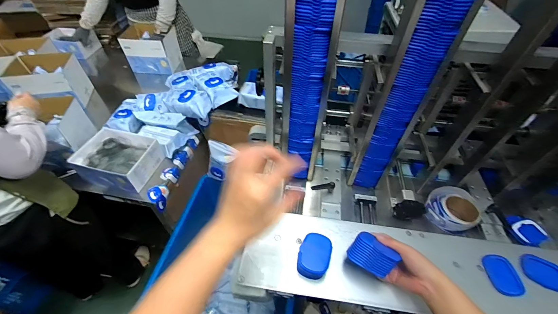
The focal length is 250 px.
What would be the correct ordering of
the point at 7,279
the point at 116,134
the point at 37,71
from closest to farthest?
the point at 116,134 → the point at 7,279 → the point at 37,71

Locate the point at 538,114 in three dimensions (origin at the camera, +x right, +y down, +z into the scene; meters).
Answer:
(0.677, -0.111, 0.655)

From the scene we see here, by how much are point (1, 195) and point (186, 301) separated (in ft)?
2.609

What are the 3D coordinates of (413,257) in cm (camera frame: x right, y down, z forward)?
(24.4, 18.3, 45.6)

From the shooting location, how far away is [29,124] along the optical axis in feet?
2.541

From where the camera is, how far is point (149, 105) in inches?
45.57

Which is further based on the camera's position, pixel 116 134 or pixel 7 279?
pixel 7 279

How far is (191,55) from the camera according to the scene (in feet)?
5.512

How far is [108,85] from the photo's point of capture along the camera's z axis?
5.764ft

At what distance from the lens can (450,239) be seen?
0.597 m

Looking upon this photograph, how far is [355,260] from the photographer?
48.8 centimetres

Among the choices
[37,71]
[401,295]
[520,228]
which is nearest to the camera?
[401,295]

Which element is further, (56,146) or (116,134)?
(116,134)

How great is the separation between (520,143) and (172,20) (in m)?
1.702

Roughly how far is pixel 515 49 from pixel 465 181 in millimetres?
385

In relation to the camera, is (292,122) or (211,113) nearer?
(292,122)

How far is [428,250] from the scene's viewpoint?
575 mm

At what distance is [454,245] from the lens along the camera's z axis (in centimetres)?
57.9

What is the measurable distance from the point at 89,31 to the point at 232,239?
1.911m

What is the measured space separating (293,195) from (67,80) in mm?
1246

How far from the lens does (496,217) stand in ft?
1.996

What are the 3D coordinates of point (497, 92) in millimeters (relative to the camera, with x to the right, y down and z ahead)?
(471, -139, 540)

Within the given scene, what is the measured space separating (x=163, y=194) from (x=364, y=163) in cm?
74.5
